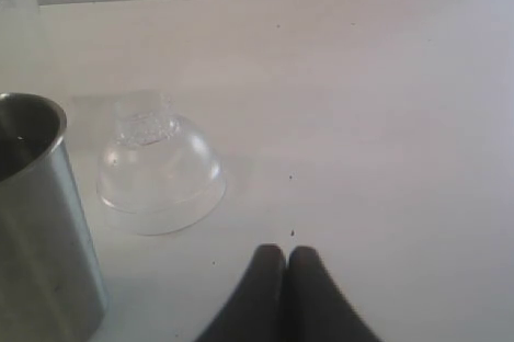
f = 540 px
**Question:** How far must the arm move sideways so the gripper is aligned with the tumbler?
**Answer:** 11.5 centimeters left

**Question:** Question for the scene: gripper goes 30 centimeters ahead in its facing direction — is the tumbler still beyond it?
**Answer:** no

